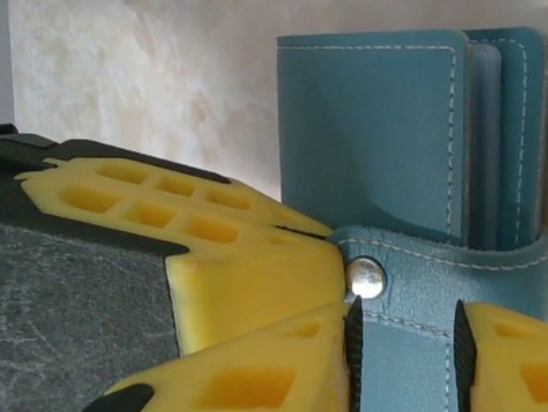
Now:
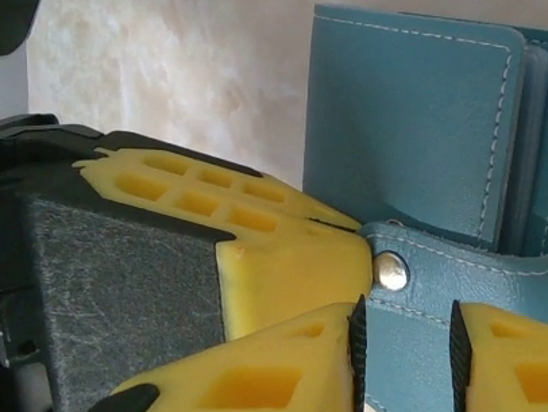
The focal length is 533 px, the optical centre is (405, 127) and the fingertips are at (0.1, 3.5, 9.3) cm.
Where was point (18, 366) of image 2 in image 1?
out of view
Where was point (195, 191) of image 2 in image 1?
[150, 201]
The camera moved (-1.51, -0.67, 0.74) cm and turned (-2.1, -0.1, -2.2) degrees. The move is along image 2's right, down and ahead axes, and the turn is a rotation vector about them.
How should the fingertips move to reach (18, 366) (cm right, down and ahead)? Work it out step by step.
Match in image 1: out of view, so can't triangulate
Estimated depth ≈ 10.0 cm
Right of the camera ≈ -7.4 cm
Down from the camera ≈ 4.5 cm
Offset = (right, down, depth) - fingertips = (-7.4, 4.5, 10.0) - (0.1, 3.5, 9.3) = (-7.5, 1.0, 0.7) cm
Would the fingertips close on that exact spot? no
